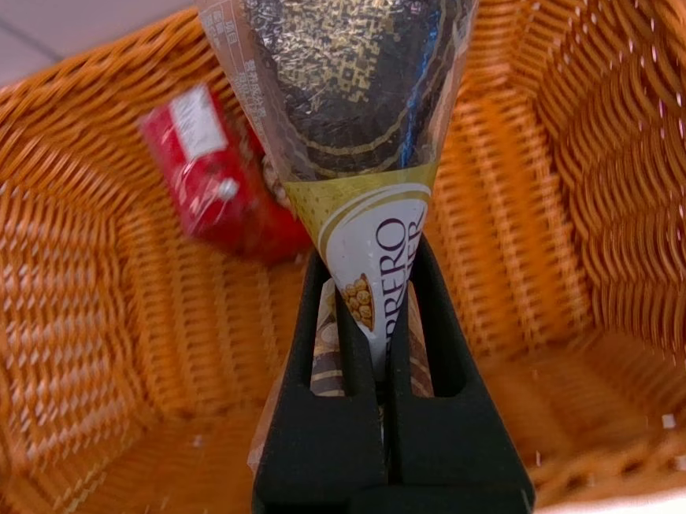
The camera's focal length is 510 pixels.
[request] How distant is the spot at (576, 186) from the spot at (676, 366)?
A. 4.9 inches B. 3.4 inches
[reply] B
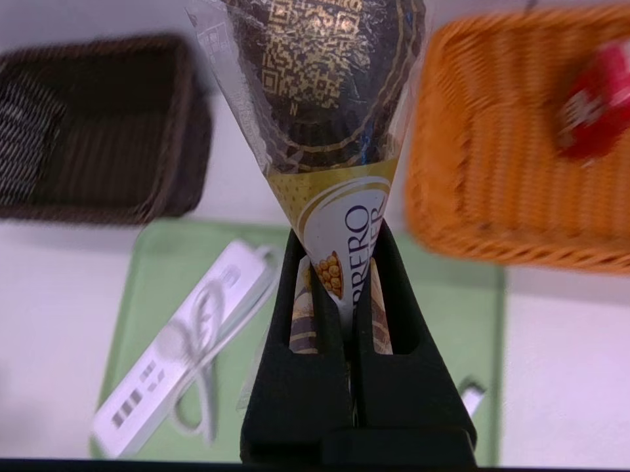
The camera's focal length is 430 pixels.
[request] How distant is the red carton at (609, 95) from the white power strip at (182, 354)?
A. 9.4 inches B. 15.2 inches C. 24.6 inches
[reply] B
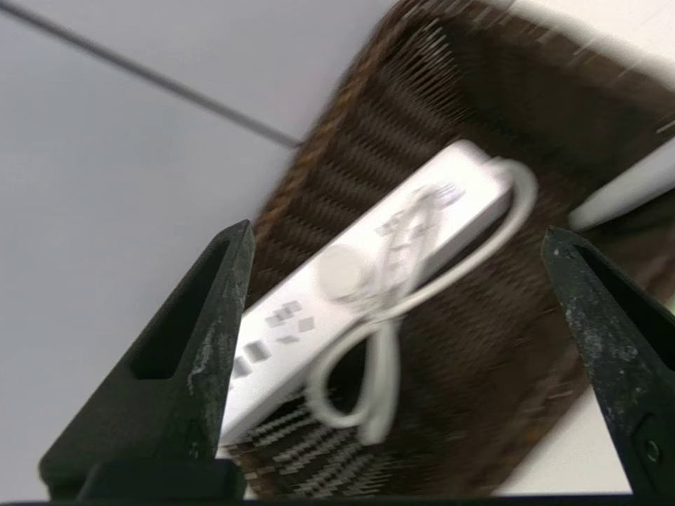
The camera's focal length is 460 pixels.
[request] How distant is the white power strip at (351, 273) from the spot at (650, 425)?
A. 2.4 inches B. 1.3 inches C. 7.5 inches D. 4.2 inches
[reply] C
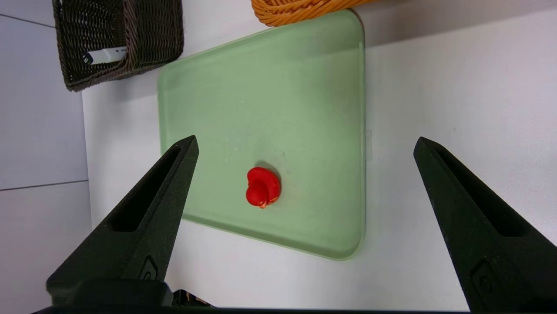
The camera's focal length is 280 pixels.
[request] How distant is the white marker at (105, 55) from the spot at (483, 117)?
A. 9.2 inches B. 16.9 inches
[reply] B
